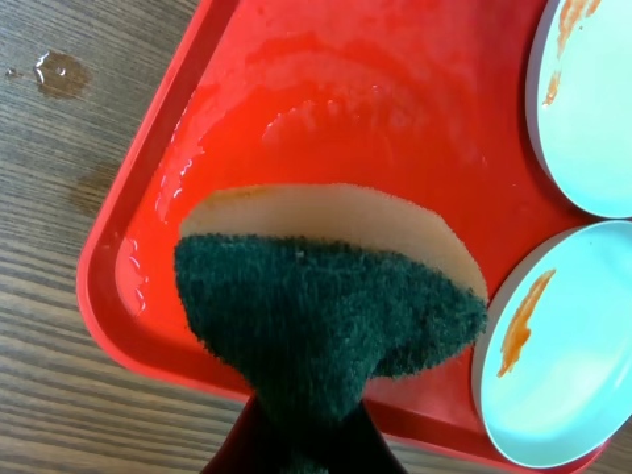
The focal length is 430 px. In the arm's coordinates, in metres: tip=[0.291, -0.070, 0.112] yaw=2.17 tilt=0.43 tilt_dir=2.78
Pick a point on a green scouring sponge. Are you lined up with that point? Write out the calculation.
Green scouring sponge: pixel (324, 315)
Going straight down, the gripper lands at: (217, 254)
Offset right in the image ≈ -0.005 m, after correcting for the viewing angle (in raw pixels, the point is right of the landing spot)
Offset up in the image ≈ 0.026 m, after correcting for the viewing angle (in raw pixels, the point is below the landing spot)
Image right, in the arm's axes = (cos(yaw), sin(yaw)) = (cos(2.17), sin(2.17)) = (-0.564, 0.826)
Image up, in the arm's axes = (-sin(yaw), cos(yaw)) = (-0.826, -0.564)
Move = offset right × image right + offset up × image up = -0.005 × (-0.564, 0.826) + 0.026 × (-0.826, -0.564) = (-0.019, -0.019) m
Target = tip + move = (0.291, -0.070) + (-0.019, -0.019) = (0.272, -0.089) m
Length of the move = √((-0.019)² + (-0.019)²) = 0.027 m
Lined up (within 0.02 m)? 0.027 ≥ 0.02, so no
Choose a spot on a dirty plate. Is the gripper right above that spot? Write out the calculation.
Dirty plate: pixel (561, 386)
Going straight down, the gripper lands at: (217, 254)
Offset right in the image ≈ 0.258 m
Offset up in the image ≈ -0.126 m
Image right, in the arm's axes = (cos(yaw), sin(yaw)) = (cos(2.17), sin(2.17)) = (-0.564, 0.826)
Image up, in the arm's axes = (-sin(yaw), cos(yaw)) = (-0.826, -0.564)
Move = offset right × image right + offset up × image up = 0.258 × (-0.564, 0.826) + (-0.126) × (-0.826, -0.564) = (-0.041, 0.284) m
Target = tip + move = (0.291, -0.070) + (-0.041, 0.284) = (0.250, 0.214) m
Length of the move = √((-0.041)² + 0.284²) = 0.287 m
Lined up (within 0.02 m)? 0.287 ≥ 0.02, so no
